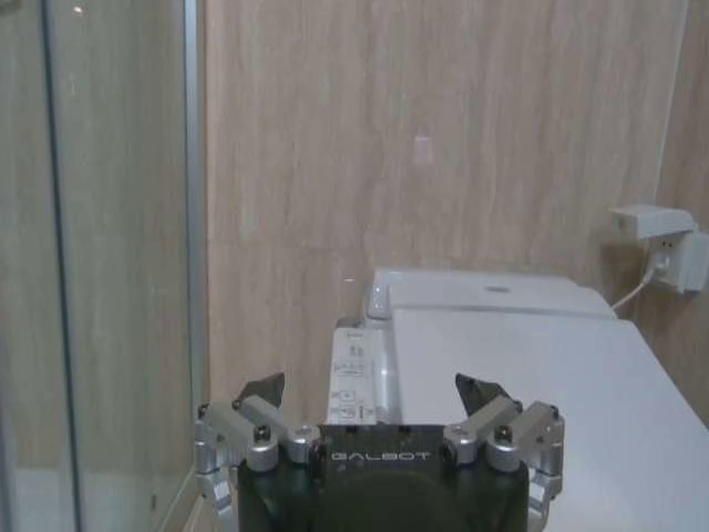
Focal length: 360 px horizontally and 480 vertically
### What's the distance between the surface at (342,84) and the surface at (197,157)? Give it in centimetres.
approx 34.5 centimetres

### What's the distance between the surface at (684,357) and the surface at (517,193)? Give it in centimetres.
approx 45.6 centimetres

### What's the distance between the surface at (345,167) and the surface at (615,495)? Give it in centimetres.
approx 66.2 centimetres

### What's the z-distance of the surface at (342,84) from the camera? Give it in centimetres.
81.7 centimetres or so.

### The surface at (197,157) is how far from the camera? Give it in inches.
Maybe 31.3 inches.

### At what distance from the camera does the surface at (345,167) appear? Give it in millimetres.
Around 841 millimetres.

